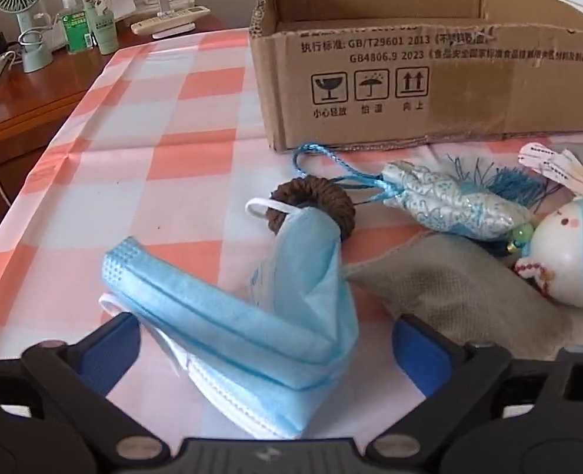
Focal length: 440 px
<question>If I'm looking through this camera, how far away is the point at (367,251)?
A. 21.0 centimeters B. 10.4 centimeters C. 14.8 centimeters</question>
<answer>A</answer>
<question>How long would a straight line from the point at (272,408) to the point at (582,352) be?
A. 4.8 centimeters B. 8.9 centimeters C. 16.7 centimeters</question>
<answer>B</answer>
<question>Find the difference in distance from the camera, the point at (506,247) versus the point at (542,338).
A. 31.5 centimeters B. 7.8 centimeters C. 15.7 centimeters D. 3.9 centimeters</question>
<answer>D</answer>
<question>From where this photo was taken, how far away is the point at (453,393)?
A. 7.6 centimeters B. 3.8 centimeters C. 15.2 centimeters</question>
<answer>A</answer>
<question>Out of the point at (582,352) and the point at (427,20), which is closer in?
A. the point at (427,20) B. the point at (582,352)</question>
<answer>B</answer>
